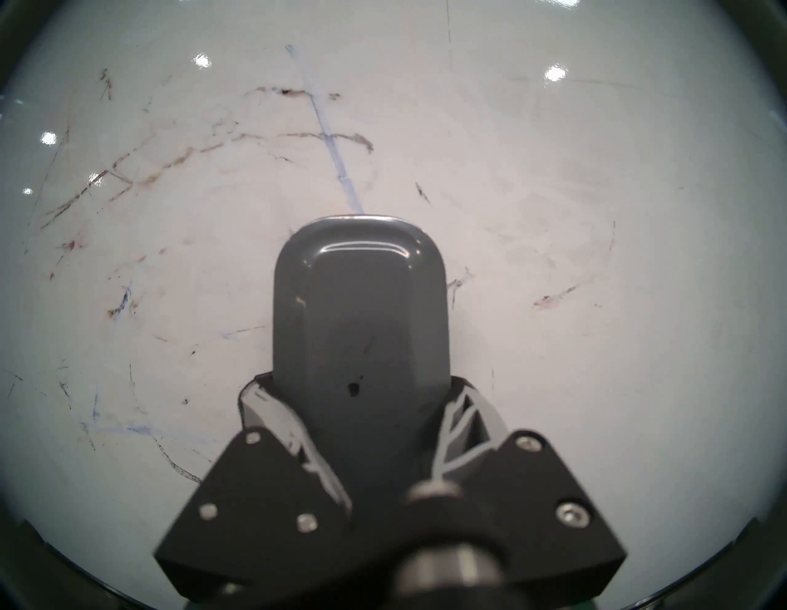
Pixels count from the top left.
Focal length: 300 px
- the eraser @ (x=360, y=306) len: 9 centimetres
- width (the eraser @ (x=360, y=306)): 6 centimetres
